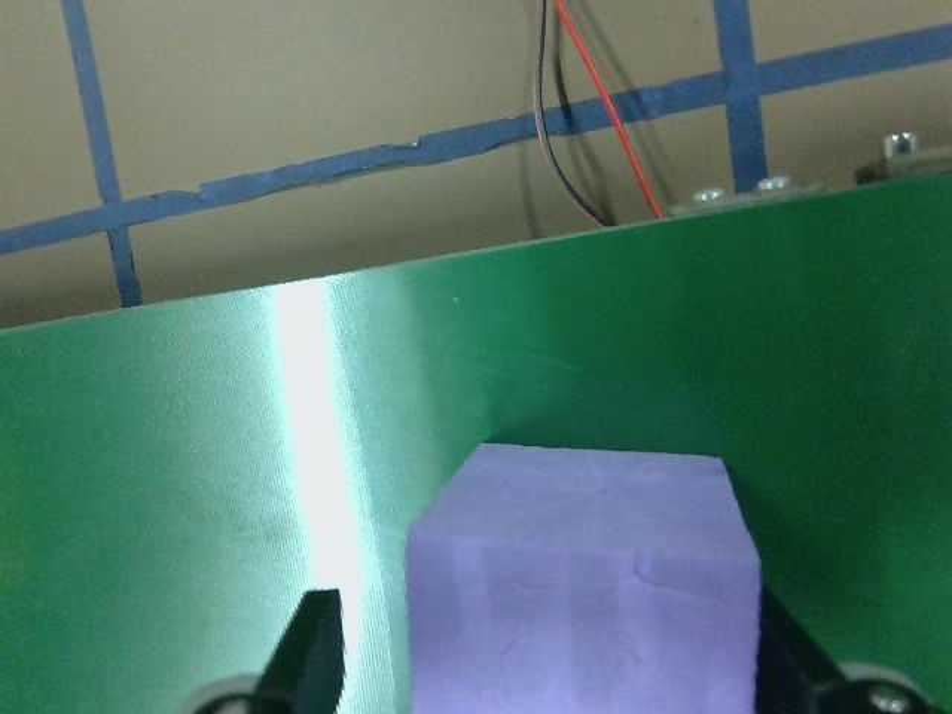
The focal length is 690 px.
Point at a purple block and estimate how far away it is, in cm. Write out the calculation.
Location: (580, 580)
Opposite edges: (406, 579), (760, 579)
Size in pixels = 760 - 406 = 354 px
Physical size ≈ 6.3 cm
Distance = focal length · physical size / size in pixels = 690 · 6.3 / 354 = 12.3 cm
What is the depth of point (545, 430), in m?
0.171
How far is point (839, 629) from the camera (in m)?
0.161
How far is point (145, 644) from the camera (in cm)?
21.2
